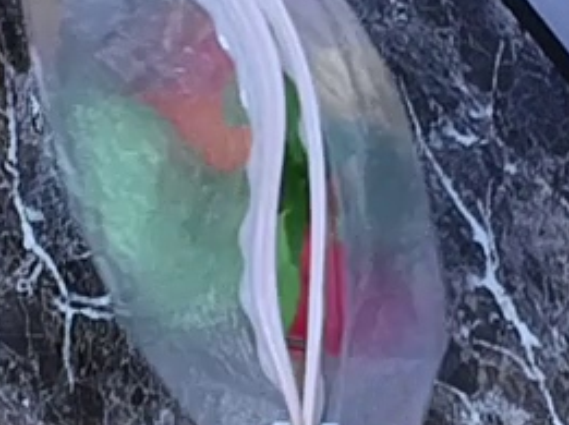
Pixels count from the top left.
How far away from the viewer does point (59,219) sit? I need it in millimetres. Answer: 426 millimetres
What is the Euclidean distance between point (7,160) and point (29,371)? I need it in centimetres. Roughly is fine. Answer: 13 centimetres
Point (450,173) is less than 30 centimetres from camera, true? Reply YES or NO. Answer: NO
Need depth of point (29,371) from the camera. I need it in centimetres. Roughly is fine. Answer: 40 centimetres
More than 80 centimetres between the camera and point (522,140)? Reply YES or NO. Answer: NO
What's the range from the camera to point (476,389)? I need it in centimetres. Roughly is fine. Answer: 43 centimetres
